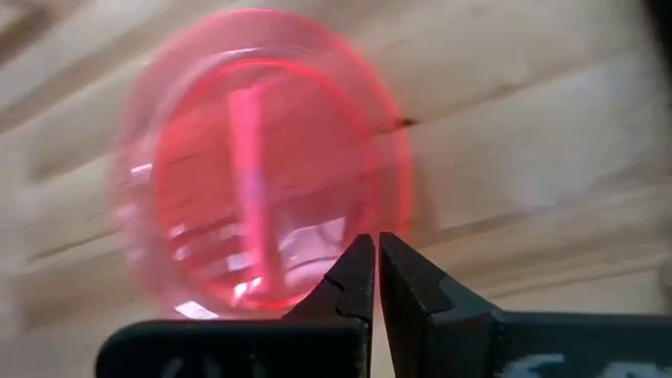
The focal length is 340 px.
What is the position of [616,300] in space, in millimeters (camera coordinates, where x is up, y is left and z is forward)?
(-40, -99, 122)

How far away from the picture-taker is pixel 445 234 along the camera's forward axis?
0.141 meters

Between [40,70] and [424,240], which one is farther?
[40,70]

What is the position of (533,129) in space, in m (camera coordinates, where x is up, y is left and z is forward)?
(0.023, -0.073, 0.129)

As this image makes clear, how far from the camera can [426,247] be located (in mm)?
144

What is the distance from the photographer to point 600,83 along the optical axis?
0.121 metres

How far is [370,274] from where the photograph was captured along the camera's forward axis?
0.076 meters

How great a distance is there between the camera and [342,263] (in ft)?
0.268

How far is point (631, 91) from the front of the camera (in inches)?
4.64

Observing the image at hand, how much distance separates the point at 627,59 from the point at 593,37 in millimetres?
13

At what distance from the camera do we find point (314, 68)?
156mm

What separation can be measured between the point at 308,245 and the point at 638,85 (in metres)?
0.141

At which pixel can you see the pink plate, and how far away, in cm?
(264, 179), 16.6 cm

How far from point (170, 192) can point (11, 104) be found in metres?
0.147

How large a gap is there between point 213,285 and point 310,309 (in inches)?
5.38

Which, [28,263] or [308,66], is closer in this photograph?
[308,66]

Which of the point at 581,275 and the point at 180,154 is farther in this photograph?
the point at 180,154

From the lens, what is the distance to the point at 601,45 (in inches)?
4.72
